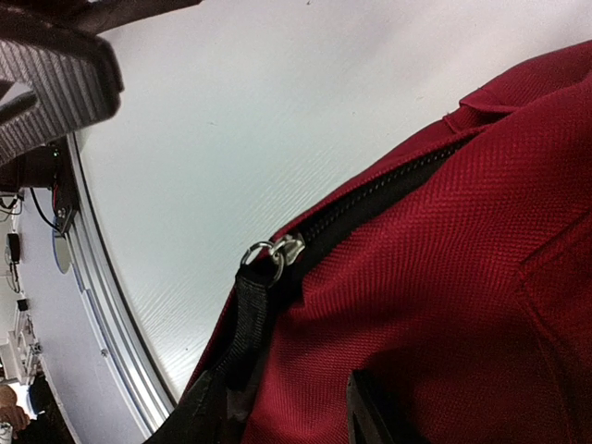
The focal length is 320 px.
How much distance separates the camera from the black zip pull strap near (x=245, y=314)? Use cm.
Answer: 8.2 cm
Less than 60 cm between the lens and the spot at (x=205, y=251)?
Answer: yes
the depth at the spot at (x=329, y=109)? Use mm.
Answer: 186 mm
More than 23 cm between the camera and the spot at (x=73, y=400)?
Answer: yes
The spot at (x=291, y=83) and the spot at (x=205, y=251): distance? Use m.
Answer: 0.140 m
